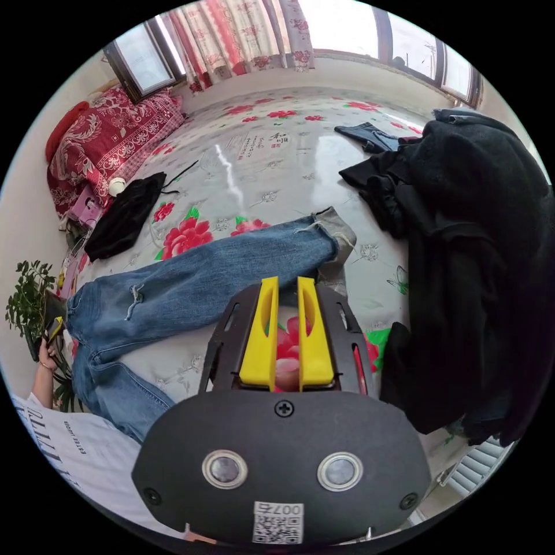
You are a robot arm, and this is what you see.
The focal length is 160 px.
Is the surface at [179, 154] at a shallower depth than the flowered bed at [277, 150]? Answer: no
depth from camera for the surface at [385, 281]
Give it in cm. Answer: 27.3cm
Quick one: how much further out is the surface at [393, 239] than the surface at [343, 399] in cm? Answer: 25.2cm
Which sits in front relative to the camera, the surface at [369, 184] or the surface at [374, 339]? Answer: the surface at [374, 339]
Where along the depth axis is the surface at [174, 182], counting from the camera in cm? Answer: 50.6cm
